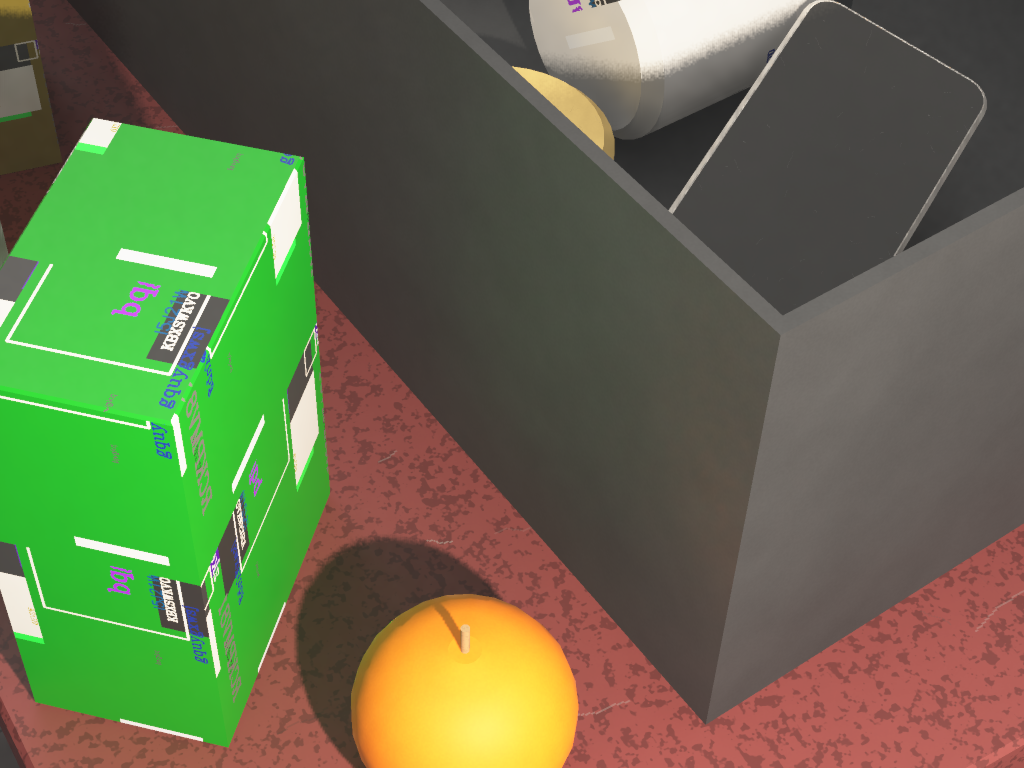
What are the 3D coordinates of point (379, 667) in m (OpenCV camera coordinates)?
(-0.036, 0.077, 0.508)

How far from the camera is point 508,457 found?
23.45 inches

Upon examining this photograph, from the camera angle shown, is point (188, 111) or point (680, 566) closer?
point (680, 566)

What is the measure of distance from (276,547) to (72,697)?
7.3 centimetres

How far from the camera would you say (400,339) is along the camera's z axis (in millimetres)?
630

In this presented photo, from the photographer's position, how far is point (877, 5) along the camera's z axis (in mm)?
788

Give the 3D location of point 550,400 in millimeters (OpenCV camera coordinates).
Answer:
(11, 5, 550)

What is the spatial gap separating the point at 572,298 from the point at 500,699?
11.0 centimetres

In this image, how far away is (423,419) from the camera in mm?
634

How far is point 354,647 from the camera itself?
572 mm

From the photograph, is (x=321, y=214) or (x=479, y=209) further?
(x=321, y=214)

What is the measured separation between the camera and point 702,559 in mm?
512

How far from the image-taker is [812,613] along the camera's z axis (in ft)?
1.808

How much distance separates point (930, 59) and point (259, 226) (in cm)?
31.1

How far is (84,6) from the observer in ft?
2.510

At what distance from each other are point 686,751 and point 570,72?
0.933 feet

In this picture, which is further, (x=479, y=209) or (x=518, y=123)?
(x=479, y=209)
